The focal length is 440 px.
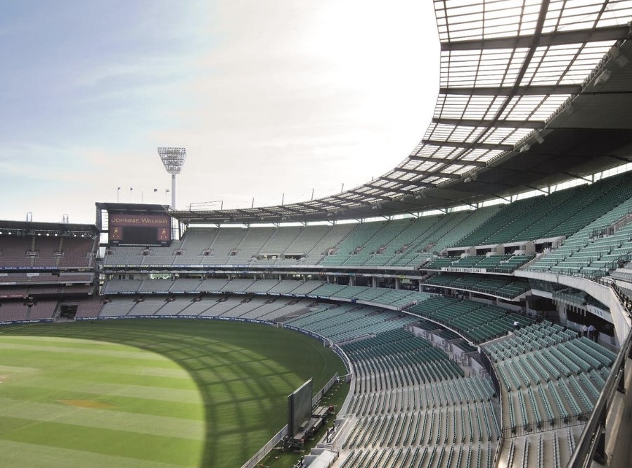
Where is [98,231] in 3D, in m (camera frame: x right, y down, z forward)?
(-30.86, -0.05, 65.75)

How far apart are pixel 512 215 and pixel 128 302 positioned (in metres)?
50.1

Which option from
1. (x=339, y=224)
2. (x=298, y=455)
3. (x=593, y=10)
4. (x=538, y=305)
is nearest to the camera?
(x=593, y=10)

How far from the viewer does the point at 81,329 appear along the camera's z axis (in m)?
49.1

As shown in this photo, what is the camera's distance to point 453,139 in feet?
82.7

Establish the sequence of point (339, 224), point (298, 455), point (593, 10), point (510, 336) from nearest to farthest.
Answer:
point (593, 10) < point (298, 455) < point (510, 336) < point (339, 224)

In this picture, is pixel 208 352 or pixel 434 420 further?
pixel 208 352

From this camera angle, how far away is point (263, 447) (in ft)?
56.1

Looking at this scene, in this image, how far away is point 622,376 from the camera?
4215 mm

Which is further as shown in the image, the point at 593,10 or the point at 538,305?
the point at 538,305

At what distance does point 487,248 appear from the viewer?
35242 mm

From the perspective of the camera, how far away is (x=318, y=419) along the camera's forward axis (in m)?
19.6

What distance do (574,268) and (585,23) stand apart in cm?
999

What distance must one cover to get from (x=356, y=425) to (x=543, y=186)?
28.9 m

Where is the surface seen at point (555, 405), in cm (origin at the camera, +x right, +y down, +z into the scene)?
(714, 513, 1229)

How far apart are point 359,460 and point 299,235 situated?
50795mm

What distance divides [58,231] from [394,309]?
49075 mm

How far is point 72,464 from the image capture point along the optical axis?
17.2m

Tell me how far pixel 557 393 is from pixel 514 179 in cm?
2469

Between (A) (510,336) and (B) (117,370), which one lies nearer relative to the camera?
(A) (510,336)

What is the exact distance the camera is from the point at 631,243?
1786 centimetres

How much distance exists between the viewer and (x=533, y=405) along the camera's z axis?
13.0 m

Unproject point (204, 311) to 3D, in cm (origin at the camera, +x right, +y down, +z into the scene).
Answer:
(-1420, 1011, 5739)
